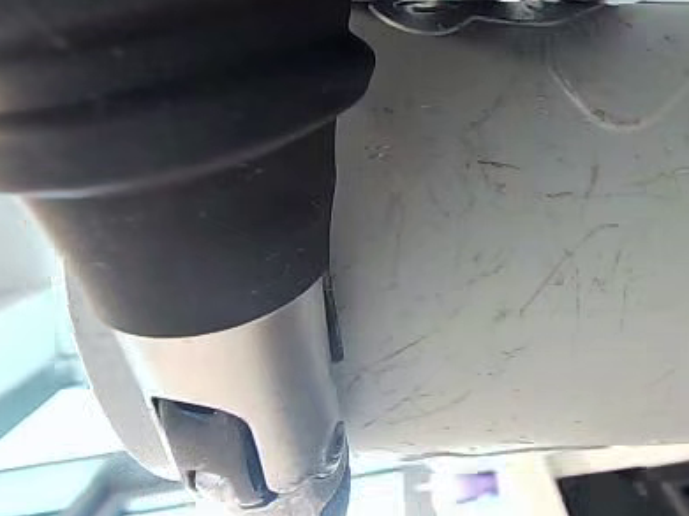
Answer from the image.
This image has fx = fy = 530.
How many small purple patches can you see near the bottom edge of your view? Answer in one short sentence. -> There is one small purple patch near the bottom edge.
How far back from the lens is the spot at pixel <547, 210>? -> About 7.6 cm.
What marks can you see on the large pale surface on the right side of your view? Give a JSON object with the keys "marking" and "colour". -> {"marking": "scratches and scuffs", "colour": "dark grey"}
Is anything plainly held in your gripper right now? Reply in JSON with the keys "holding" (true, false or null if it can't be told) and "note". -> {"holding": null, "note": "No gripped object can be made out; a black and silver cylindrical part fills the left side, beside a large pale grey surface."}
